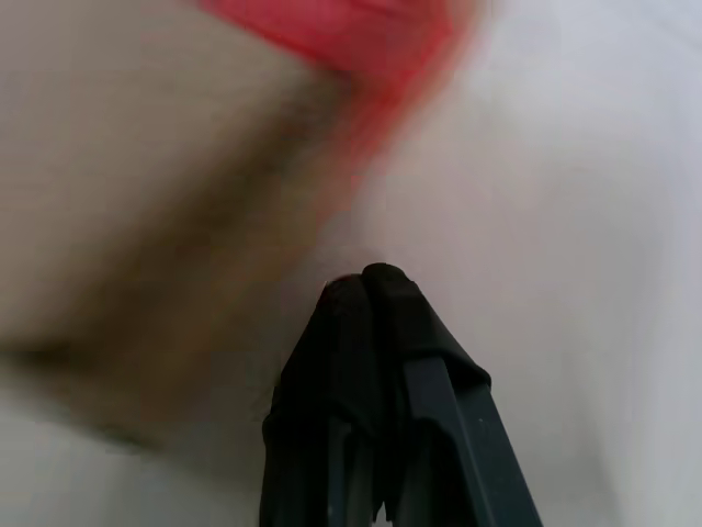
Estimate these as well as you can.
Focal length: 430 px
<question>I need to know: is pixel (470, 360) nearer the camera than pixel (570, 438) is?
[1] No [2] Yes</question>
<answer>2</answer>
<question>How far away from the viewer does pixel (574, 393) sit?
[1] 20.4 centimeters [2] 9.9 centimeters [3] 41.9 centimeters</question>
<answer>2</answer>
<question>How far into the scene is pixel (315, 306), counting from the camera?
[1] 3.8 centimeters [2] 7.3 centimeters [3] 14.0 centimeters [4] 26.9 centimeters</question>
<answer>2</answer>
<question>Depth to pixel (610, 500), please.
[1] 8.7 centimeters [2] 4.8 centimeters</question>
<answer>1</answer>
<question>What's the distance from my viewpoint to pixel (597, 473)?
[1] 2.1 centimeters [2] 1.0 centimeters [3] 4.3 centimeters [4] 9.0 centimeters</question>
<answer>4</answer>
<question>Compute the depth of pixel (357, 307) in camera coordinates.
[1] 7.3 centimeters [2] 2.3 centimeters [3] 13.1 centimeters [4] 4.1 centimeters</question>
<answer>1</answer>
